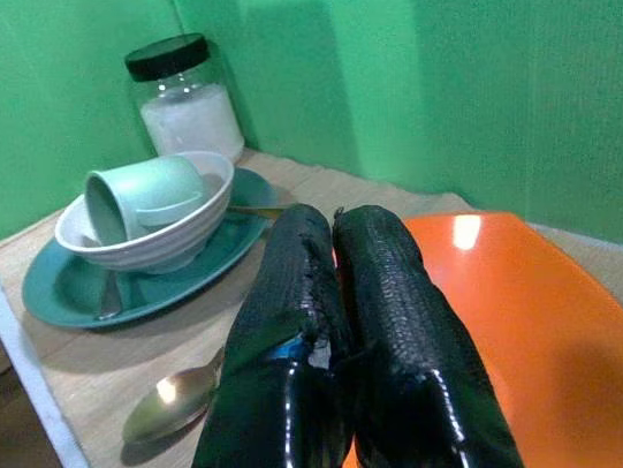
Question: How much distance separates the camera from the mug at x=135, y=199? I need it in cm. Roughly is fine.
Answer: 35 cm

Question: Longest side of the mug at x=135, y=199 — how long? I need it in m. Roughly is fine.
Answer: 0.11 m

